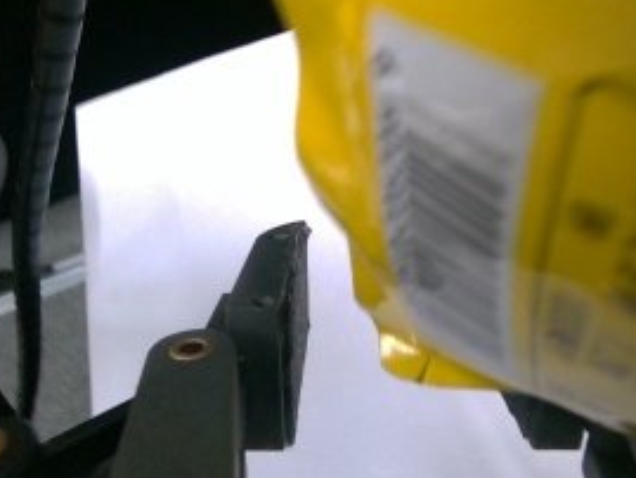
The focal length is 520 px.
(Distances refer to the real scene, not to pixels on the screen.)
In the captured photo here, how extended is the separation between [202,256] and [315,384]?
0.316 feet

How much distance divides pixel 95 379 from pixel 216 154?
147 mm

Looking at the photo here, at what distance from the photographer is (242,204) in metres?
0.283

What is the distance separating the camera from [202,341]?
7.8 cm

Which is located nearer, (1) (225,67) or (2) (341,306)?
(2) (341,306)

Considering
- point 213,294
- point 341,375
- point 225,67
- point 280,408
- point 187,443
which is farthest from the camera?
point 225,67

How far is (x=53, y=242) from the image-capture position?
1.326m

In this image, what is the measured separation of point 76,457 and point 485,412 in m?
0.148

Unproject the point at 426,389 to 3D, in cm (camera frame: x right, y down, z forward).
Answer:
(4.1, 5.7, 19.2)

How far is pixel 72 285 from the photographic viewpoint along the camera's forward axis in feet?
4.073

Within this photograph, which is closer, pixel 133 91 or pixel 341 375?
pixel 341 375

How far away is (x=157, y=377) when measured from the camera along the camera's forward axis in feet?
0.230

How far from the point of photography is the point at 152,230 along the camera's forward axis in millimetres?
286

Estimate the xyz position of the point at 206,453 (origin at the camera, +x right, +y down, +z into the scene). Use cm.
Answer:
(-1.2, 2.4, 5.8)

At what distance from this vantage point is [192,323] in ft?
0.782

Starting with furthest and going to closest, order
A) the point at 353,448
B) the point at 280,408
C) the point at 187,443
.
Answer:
the point at 353,448 > the point at 280,408 > the point at 187,443

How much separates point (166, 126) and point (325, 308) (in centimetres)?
19.3

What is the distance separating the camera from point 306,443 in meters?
0.189

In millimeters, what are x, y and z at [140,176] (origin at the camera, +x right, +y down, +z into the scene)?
(-107, -38, 320)

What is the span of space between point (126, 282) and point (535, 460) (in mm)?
202

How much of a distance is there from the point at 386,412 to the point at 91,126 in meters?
0.297

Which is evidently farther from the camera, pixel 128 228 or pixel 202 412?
pixel 128 228

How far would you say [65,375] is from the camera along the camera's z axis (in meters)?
1.071
